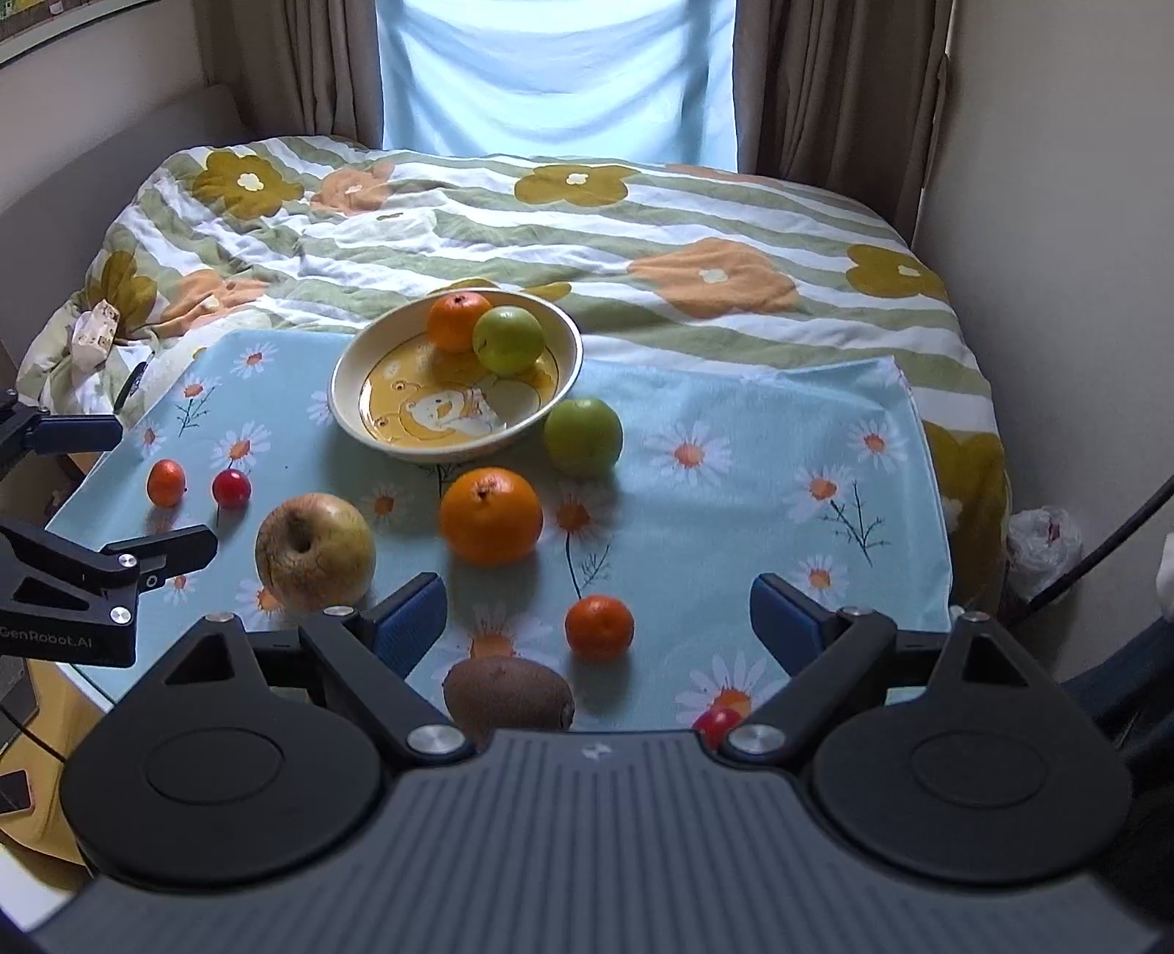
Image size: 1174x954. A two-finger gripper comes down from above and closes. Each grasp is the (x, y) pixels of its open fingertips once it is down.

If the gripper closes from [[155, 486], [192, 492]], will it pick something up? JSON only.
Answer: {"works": true}

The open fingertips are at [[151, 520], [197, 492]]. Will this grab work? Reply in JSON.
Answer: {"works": false, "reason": "slips"}

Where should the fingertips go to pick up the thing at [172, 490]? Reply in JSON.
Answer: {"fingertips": [[148, 515], [196, 467]]}

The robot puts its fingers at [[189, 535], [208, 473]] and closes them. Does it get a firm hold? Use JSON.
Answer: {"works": false, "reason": "misses"}

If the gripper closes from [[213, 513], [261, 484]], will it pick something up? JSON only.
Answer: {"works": true}

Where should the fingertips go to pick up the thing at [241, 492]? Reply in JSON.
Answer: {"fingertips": [[216, 520], [258, 473]]}

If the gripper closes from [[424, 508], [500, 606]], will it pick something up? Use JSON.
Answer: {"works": false, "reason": "slips"}

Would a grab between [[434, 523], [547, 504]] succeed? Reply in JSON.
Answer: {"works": true}

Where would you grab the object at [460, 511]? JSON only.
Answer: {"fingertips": [[428, 544], [557, 511]]}

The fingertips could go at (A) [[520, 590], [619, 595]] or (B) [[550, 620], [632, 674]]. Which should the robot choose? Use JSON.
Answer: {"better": "B", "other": "slips"}

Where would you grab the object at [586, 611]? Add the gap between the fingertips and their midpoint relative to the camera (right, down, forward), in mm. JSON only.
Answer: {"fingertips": [[548, 636], [651, 638]], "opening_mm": 57, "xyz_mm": [3, 102, 288]}

